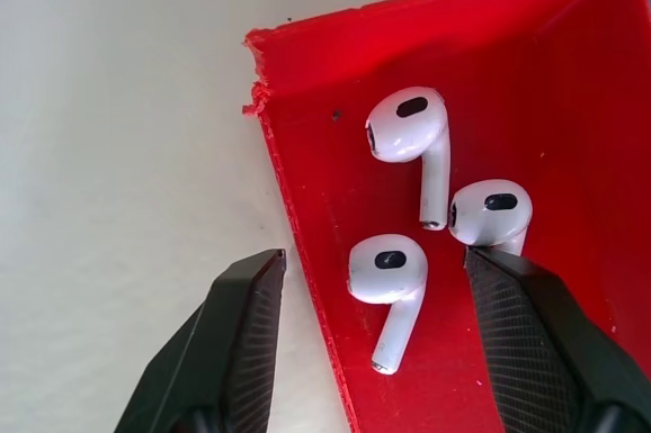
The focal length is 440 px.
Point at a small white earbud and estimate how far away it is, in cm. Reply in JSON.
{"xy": [386, 263], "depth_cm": 11.0}
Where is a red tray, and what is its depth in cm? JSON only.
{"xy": [544, 24], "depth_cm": 11.5}
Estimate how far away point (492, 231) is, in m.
0.106
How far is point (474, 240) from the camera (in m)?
0.109
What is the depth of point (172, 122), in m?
0.126
